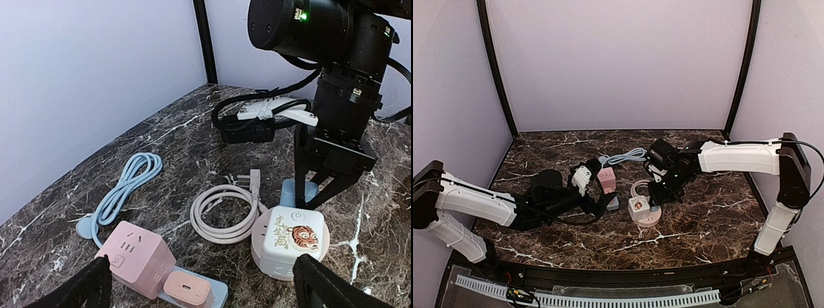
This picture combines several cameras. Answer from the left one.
Need depth of the pink cube socket @ (135, 257) from the camera. Tell me briefly.
Looks like 0.194m.
How far away does the blue plug @ (288, 193) sit from the point where this was shot? Answer in a sentence.
I'd estimate 0.231m.
Say which is more distant from the camera: the pink charger @ (185, 288) or pixel (153, 11). Answer in a sentence.
Pixel (153, 11) is deeper.
In three-dimensional space, how far apart are the white cube @ (292, 241) and the pink charger @ (185, 288)? Answer in a sentence.
They're about 0.107m apart.
In this picture, how far from the camera is the white cube @ (292, 241)? Tell me briefly.
0.177m, roughly.
